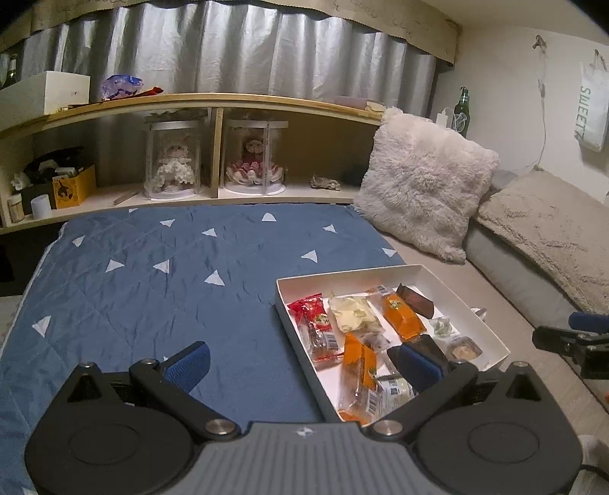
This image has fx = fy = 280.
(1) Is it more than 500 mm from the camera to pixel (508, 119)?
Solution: yes
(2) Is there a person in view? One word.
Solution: No
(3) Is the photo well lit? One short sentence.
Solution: The room is fairly well lit, though the inside of the shelf is shadowy.
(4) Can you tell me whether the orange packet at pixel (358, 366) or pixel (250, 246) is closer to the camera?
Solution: It looks like the orange packet at pixel (358, 366) is nearer.
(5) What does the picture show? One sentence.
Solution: A robot gripper is held over a white box of packaged items beside a blue surface with white triangles, with a wooden shelf, a curtain and cushions behind.
